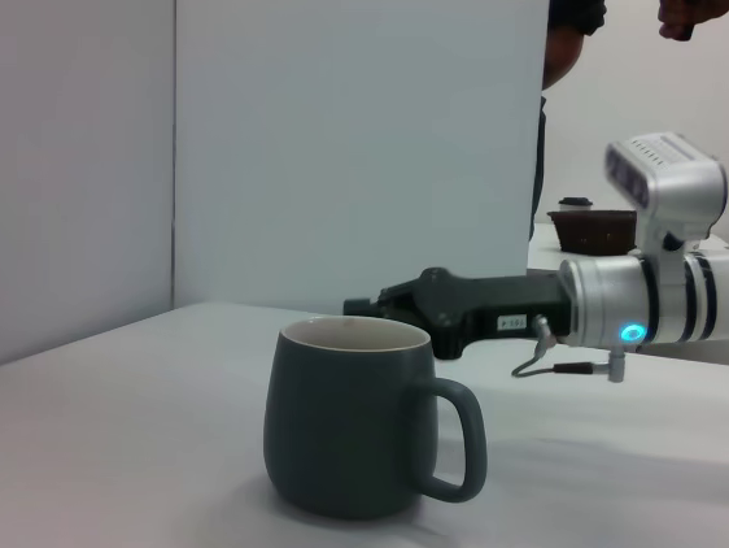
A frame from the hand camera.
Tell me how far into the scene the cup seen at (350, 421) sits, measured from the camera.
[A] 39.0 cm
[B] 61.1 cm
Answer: A
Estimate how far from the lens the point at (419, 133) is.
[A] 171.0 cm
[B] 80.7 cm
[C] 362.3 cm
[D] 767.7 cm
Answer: B
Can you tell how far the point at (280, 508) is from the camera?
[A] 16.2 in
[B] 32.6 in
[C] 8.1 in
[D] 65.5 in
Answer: A
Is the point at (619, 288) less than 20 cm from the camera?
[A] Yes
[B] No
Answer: B
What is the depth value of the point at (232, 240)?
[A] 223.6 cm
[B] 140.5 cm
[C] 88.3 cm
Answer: C
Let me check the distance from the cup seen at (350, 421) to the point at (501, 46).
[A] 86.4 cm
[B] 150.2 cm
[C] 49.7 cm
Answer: C
